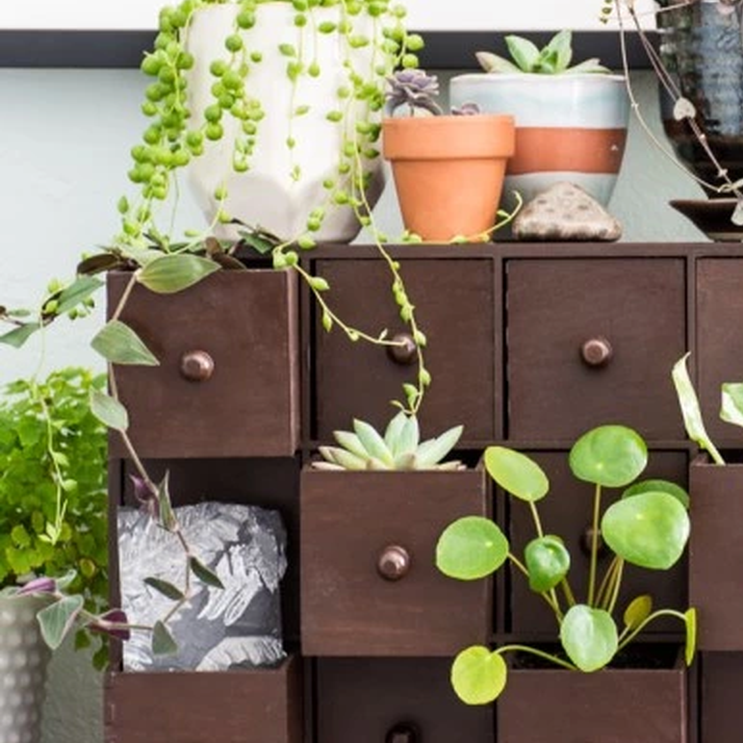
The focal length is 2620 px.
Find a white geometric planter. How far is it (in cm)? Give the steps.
Pixel: (283, 120)
Endpoints: (274, 2), (291, 239)
Apparent span = sqrt((291 - 274)**2 + (239 - 2)**2) = 238 px
True span ~ 13.8 cm
Distance = focal length * true span / apparent span = 2620 * 13.8 / 238 = 151.9 cm
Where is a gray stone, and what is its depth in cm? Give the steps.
Pixel: (564, 216)
Endpoints: (516, 216), (618, 222)
Apparent span = sqrt((618 - 516)**2 + (222 - 216)**2) = 102 px
True span ~ 5.8 cm
Distance = focal length * true span / apparent span = 2620 * 5.8 / 102 = 149.0 cm
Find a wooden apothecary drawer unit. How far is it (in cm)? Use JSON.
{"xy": [530, 399], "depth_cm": 148.5}
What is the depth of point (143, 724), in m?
1.464
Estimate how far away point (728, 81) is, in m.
1.496
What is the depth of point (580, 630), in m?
1.420
